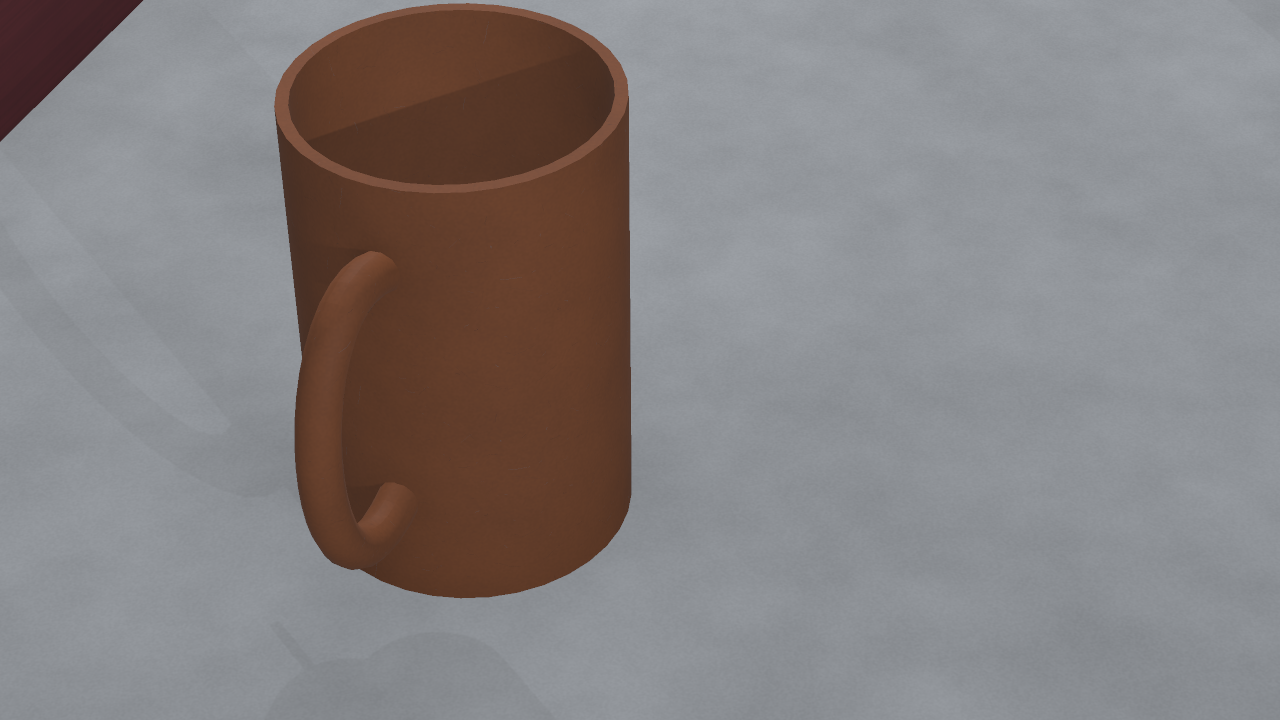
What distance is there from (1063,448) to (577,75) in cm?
15.9

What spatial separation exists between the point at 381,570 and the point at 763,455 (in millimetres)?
102

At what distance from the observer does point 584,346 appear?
0.553 meters

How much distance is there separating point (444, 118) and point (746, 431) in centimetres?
11.3

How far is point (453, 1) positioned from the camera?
2.623 ft

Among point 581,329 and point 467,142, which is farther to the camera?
point 467,142

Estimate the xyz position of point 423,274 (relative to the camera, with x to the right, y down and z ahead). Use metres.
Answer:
(-0.046, -0.018, 0.526)

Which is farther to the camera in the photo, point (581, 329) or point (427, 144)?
point (427, 144)

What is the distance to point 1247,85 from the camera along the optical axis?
0.758m

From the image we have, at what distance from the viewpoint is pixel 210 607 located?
0.582 m

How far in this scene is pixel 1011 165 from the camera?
72.5cm

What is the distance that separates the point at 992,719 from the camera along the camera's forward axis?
0.553 m

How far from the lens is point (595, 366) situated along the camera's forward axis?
1.839 feet

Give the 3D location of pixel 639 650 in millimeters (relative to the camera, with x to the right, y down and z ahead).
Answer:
(0, 66, 570)

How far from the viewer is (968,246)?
69.3 centimetres

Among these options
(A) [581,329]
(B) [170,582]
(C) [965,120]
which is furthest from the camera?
(C) [965,120]

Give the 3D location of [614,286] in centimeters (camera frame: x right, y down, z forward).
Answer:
(-0.6, -1.6, 55.6)

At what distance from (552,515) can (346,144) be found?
9.8 cm

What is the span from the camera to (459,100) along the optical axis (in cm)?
58.6

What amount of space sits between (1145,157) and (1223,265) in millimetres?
55

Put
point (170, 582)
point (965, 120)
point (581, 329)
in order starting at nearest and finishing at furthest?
1. point (581, 329)
2. point (170, 582)
3. point (965, 120)

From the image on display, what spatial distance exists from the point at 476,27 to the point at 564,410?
9.1 centimetres
